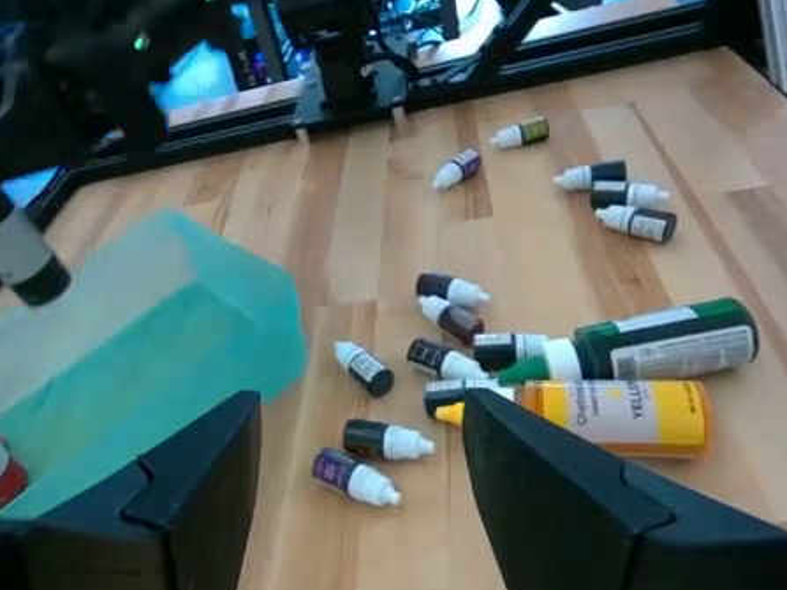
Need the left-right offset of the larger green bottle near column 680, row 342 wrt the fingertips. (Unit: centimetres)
I'd say 17 cm right.

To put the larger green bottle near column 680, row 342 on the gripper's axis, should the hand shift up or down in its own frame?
Move the gripper down.

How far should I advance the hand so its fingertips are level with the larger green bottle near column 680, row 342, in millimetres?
158 mm forward.

